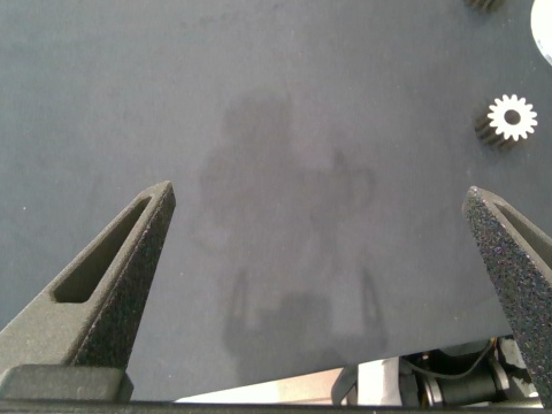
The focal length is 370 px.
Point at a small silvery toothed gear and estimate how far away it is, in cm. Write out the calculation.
Location: (504, 127)
Endpoints: (487, 142), (526, 103)
Apparent size = √((526 − 487)² + (142 − 103)²) = 55 px
Actual size ≈ 4.6 cm
Distance = focal length × actual size ÷ apparent size = 370 × 4.6 ÷ 55 = 30.9 cm
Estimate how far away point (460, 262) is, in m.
0.323
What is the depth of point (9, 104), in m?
0.356
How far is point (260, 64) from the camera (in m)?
0.360
